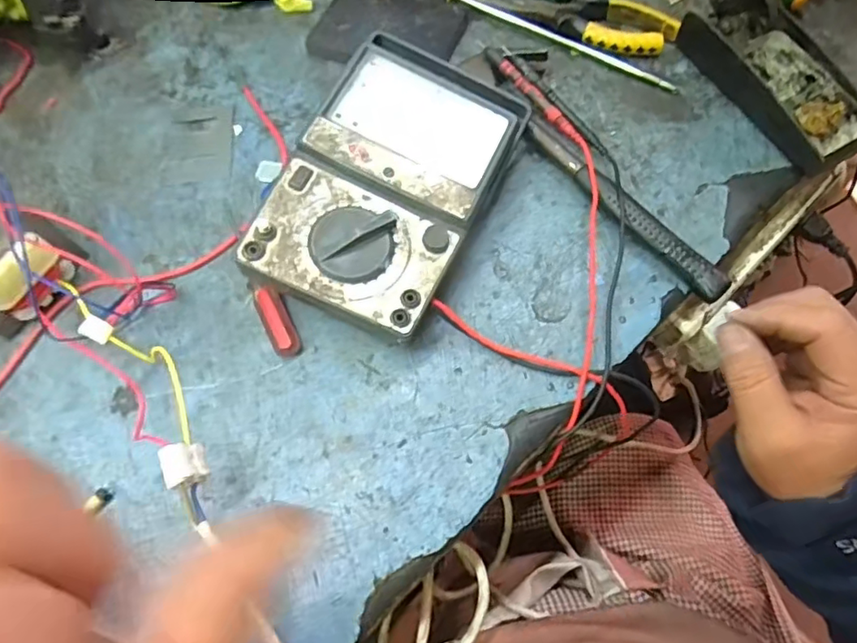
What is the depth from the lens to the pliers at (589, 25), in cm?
47.3
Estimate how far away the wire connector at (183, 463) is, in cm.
28.2
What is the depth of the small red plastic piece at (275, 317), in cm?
35.4
